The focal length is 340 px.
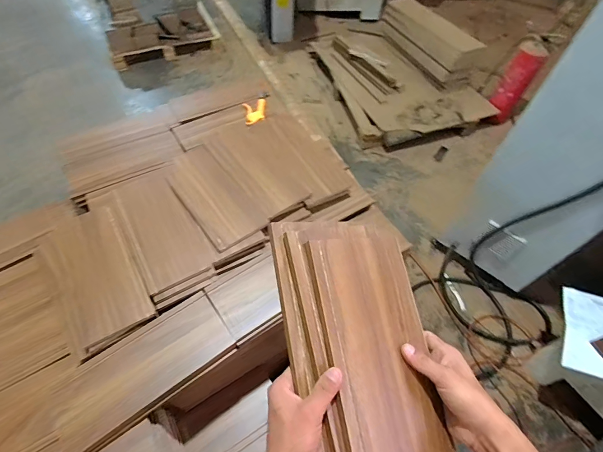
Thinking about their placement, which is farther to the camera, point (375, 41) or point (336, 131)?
point (375, 41)

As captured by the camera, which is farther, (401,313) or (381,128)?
(381,128)

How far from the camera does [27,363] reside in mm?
688

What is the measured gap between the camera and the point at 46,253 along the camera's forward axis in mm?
801

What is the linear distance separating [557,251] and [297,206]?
118.2cm

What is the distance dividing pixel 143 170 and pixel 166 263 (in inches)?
14.31

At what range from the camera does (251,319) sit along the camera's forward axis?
29.67 inches

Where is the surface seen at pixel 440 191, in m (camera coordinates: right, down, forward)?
(0.794, -0.202, 2.043)

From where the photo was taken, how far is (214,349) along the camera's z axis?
77.5cm

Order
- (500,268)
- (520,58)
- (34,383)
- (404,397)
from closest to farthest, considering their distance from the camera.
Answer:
1. (404,397)
2. (34,383)
3. (500,268)
4. (520,58)

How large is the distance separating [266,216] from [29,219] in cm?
67.5

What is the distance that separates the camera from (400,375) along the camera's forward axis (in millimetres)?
426

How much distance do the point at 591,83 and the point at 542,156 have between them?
0.294 meters

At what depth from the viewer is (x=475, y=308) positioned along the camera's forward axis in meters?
1.608

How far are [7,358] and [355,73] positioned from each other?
2.355 m

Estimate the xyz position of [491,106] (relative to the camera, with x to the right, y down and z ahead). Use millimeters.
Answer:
(1190, -755, 2265)

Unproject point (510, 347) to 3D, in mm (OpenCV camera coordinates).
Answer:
(838, 490, 1452)

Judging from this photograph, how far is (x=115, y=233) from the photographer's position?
818 millimetres

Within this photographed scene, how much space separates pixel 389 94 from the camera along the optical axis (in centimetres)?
224.2

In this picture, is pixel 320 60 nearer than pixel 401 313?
No

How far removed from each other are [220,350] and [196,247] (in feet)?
0.795

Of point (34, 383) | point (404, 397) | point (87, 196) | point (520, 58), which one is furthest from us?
point (520, 58)

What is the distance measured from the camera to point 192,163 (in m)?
0.972
